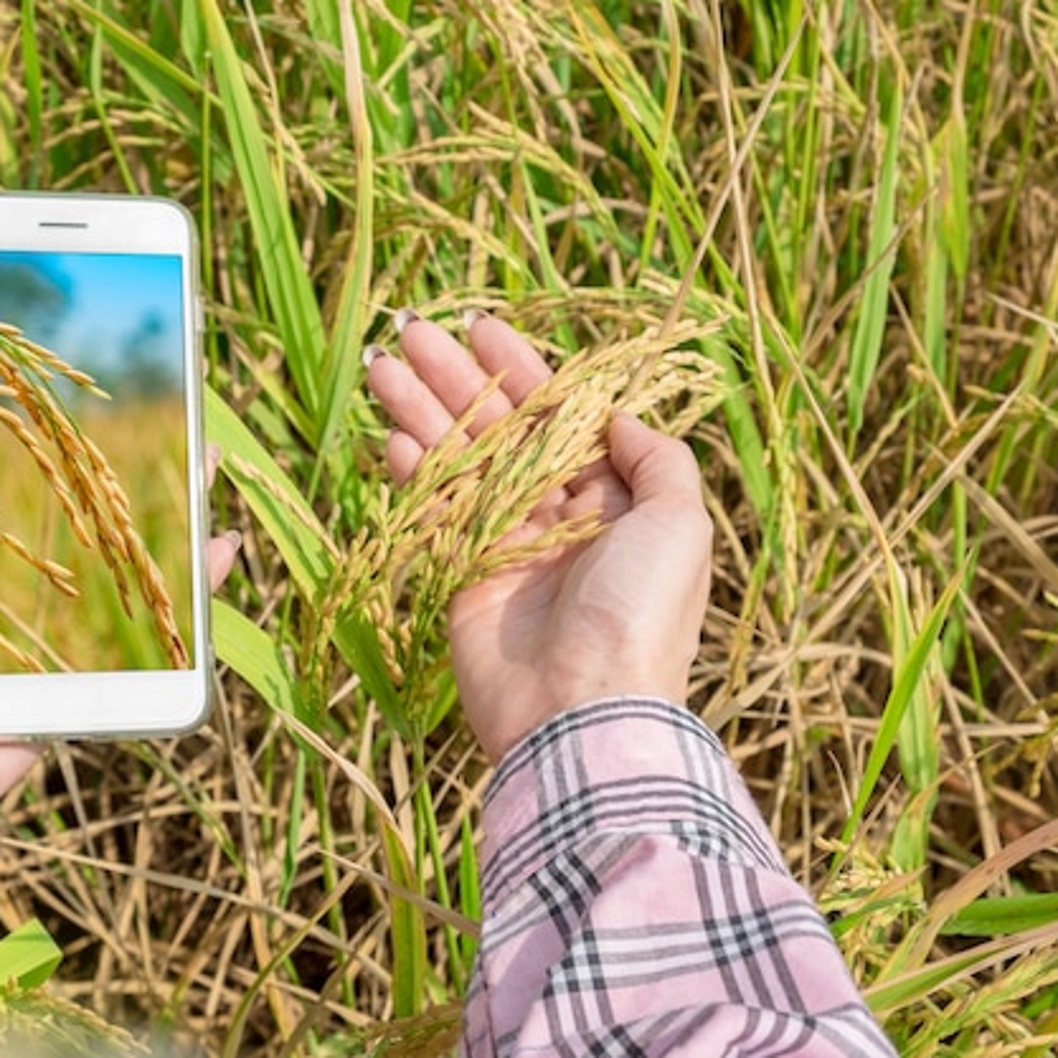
From the lens, the smartphone seen at [64, 468] is about 731 mm away.
Of the point at [211, 846] and the point at [135, 364], the one with the larger depth is the point at [211, 846].
The real-world distance between the smartphone seen at [64, 468] and the point at [135, 364] is approximately 37 mm.
Taking depth into account, the point at [605, 493] and the point at [135, 272] are 156 mm apart.
The depth of the point at [135, 272] is 744 mm.
